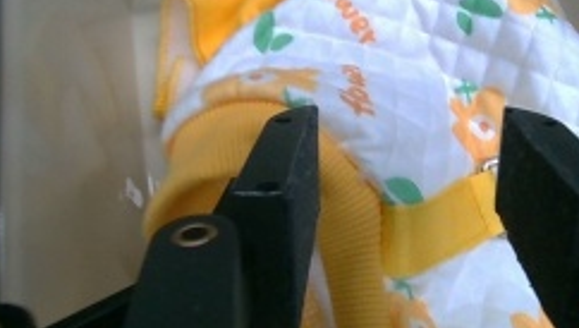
Query: What distance separates the point at <84, 10> from the camera? Reply in plain English.
Result: Measured from the camera, the point at <84, 10> is 0.173 metres away.
Query: Depth to the point at <427, 293>, please. Reply in plain English.
Result: In camera coordinates, the point at <427, 293> has a depth of 0.135 metres.
Query: camera to the point at <10, 211> distance pls
Reply in plain English.
Result: The image puts the point at <10, 211> at a depth of 0.111 metres.
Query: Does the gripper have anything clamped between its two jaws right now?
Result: No, the jaws look open, with the fabric visible in the gap between them.
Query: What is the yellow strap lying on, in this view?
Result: It lies across the white quilted fabric with the orange and green print.
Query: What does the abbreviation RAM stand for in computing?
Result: Random access memory
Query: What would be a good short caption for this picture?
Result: Black gripper over quilted floral fabric
Query: What's the camera's distance to the quilted floral garment at <453, 73>? Reply in plain English.
Result: The distance between the lens and the quilted floral garment at <453, 73> is 0.164 metres.
